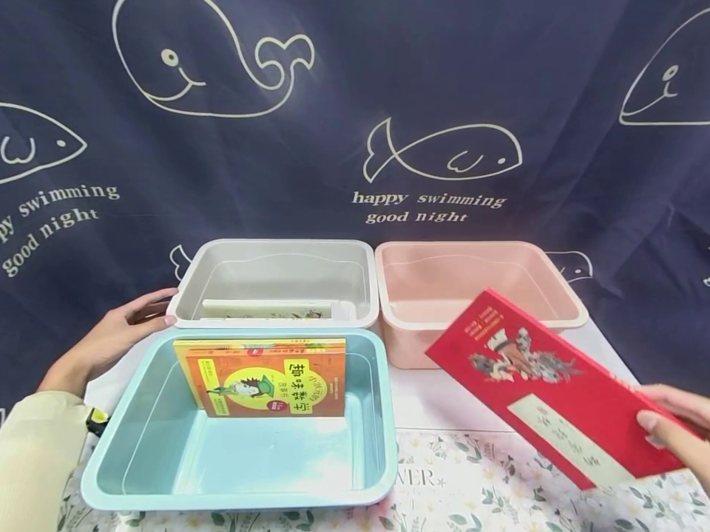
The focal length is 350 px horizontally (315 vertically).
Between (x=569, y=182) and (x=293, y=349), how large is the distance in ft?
1.695

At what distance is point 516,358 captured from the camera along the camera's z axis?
378 millimetres

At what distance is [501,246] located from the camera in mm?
681

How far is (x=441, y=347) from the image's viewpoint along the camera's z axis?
44.4 centimetres

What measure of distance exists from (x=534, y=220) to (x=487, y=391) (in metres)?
0.366

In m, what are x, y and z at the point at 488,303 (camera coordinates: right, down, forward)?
(0.141, 0.044, 0.367)

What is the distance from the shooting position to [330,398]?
54.0 cm

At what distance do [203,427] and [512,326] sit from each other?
19.10 inches

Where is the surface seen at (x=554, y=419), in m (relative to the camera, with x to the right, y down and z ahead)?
(0.219, 0.188, 0.382)

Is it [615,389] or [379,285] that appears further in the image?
[379,285]

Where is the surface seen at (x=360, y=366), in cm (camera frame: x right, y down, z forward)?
(0.9, 17.0, 53.2)

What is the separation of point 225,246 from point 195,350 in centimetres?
25.1

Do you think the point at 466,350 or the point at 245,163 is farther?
the point at 245,163

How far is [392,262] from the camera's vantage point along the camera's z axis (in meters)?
0.698

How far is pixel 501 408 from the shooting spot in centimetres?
42.9

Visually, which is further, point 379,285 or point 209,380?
point 379,285

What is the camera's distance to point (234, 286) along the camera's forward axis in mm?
726

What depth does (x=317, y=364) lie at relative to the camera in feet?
1.628

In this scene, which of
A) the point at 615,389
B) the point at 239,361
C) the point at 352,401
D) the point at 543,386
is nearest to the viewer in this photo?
the point at 615,389

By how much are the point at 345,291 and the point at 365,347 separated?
0.273 metres

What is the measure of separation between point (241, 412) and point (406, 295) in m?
0.407

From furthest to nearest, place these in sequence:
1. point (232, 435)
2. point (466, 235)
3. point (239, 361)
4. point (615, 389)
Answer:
point (466, 235), point (232, 435), point (239, 361), point (615, 389)

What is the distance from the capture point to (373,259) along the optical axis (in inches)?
24.60
